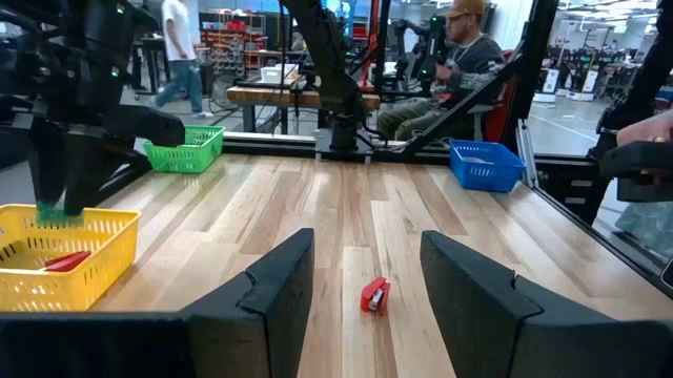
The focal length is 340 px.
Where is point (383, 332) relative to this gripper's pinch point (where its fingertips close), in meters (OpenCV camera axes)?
(0.030, 0.108, 0.199)

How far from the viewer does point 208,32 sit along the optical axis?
3106 mm

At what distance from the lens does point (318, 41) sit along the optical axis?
58.5 centimetres

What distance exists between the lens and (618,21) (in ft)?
11.31

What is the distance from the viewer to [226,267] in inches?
15.05

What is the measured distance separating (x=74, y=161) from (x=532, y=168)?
0.74 metres

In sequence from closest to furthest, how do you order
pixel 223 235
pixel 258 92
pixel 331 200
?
pixel 223 235
pixel 331 200
pixel 258 92

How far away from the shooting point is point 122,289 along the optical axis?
0.34 metres

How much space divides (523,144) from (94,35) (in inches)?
28.98

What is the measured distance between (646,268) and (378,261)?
0.34 metres

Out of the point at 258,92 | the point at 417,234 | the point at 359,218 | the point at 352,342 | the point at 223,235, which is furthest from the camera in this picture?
the point at 258,92

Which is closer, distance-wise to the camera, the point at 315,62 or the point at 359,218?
the point at 359,218

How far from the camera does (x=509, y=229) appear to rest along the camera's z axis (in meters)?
0.50

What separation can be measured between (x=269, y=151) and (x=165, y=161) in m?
0.22

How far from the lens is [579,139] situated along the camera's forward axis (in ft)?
9.23

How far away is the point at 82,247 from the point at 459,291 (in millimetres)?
436

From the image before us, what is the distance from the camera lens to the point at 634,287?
38.8 cm

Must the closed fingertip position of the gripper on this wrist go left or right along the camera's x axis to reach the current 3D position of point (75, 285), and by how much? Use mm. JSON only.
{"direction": "left", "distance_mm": 231}

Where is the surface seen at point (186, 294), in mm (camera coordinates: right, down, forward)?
(-152, 102, 339)

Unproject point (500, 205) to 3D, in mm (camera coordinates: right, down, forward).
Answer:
(275, 22, 579)

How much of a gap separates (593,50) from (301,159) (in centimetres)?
423.9

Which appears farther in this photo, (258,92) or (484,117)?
(258,92)

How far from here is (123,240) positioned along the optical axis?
0.34 m

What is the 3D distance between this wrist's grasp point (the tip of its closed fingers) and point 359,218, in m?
0.40

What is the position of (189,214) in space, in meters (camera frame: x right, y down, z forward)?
(-0.214, 0.032, 0.488)

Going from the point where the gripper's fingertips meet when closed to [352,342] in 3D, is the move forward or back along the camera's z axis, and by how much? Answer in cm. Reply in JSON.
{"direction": "forward", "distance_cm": 18.5}
